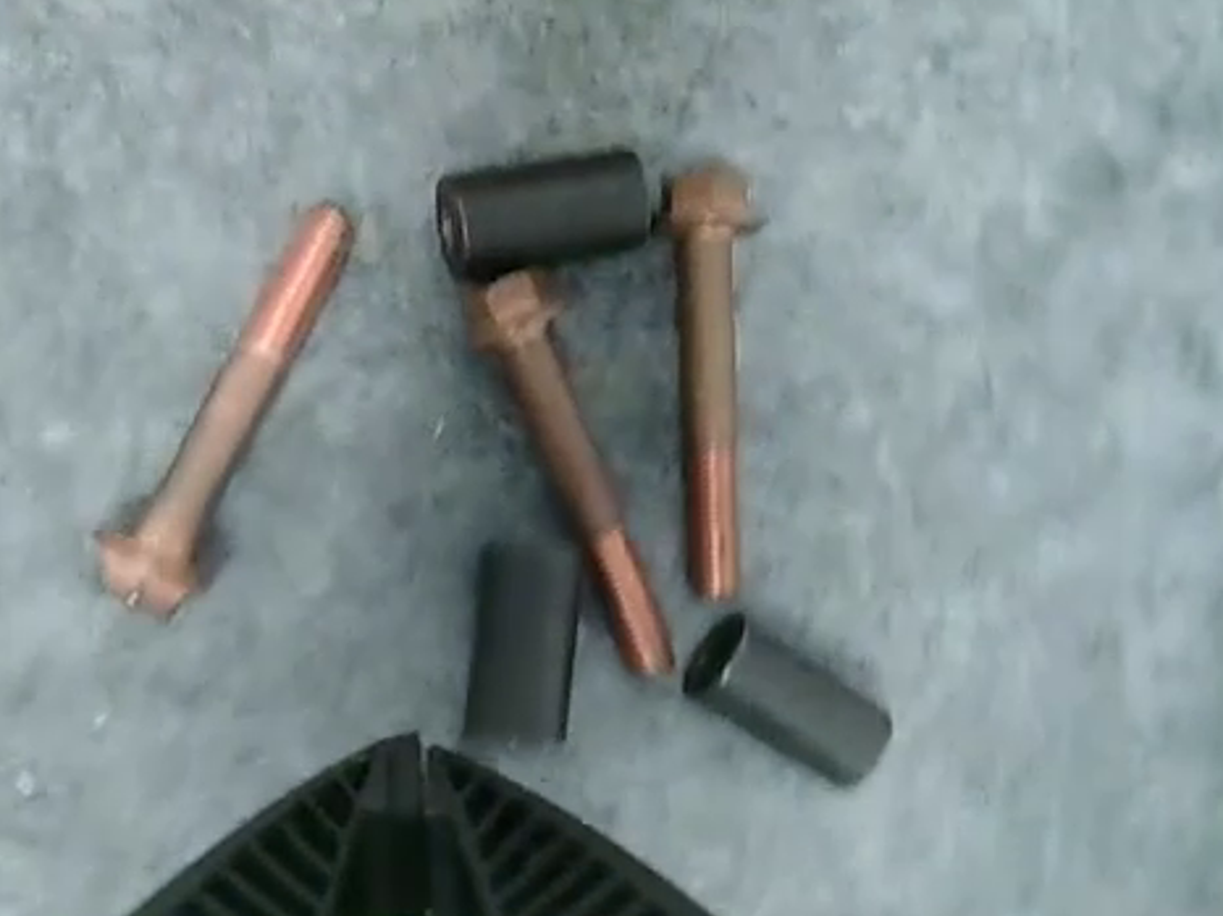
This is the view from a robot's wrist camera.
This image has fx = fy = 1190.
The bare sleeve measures 1.5 cm across.
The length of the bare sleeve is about 3.2 cm.
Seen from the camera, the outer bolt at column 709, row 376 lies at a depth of 18.1 cm.
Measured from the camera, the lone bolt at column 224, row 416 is 17.0 cm away.
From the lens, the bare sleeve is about 17.9 cm away.
